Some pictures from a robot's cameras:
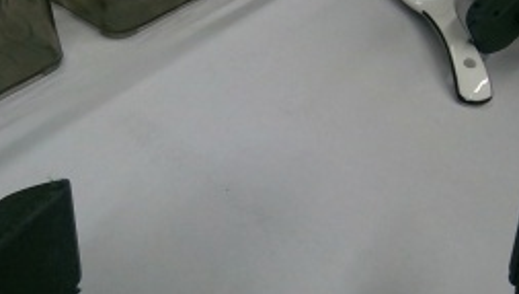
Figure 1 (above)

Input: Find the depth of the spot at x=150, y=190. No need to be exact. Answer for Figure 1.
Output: That's 162 millimeters.
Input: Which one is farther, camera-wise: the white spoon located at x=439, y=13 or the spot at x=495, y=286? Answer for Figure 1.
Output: The white spoon located at x=439, y=13 is the more distant one.
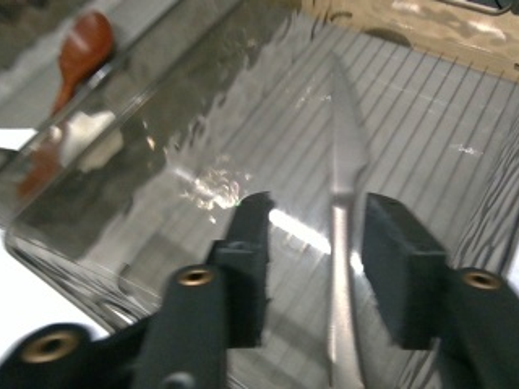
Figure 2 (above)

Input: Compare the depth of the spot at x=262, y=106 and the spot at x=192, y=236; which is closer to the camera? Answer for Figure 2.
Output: Pretty sure it's the spot at x=192, y=236.
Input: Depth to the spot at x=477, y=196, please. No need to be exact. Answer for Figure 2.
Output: Roughly 186 millimeters from the viewpoint.
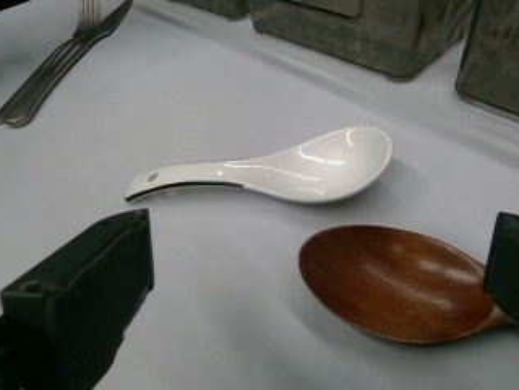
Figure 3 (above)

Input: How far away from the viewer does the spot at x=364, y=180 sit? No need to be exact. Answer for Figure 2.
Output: About 201 millimeters.
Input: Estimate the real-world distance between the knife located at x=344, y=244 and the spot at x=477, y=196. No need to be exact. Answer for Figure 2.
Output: Looks like 79 millimeters.
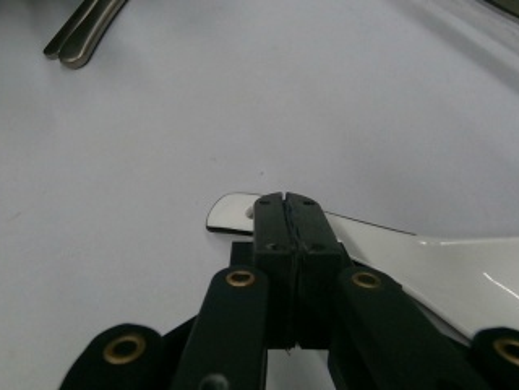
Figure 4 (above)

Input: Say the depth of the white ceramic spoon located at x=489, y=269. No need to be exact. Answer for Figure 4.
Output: The camera is 89 millimeters from the white ceramic spoon located at x=489, y=269.
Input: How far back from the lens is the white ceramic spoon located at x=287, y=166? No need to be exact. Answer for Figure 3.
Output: Roughly 165 millimeters.
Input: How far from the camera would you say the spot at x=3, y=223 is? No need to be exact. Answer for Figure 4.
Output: 147 millimeters, roughly.
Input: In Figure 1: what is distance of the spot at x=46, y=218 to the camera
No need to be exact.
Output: It's about 74 millimeters away.
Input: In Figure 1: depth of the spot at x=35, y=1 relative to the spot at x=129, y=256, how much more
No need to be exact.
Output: That's about 34 millimeters.
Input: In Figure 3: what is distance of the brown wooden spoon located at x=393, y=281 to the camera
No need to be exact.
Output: Approximately 119 millimeters.
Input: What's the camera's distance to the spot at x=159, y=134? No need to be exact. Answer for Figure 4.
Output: Around 158 millimeters.
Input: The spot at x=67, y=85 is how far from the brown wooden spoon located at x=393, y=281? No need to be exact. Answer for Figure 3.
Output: About 292 millimeters apart.
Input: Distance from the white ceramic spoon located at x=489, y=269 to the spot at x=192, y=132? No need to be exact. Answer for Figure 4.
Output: Close to 119 millimeters.
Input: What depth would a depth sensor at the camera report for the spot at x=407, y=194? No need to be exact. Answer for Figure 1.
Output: That's 175 millimeters.
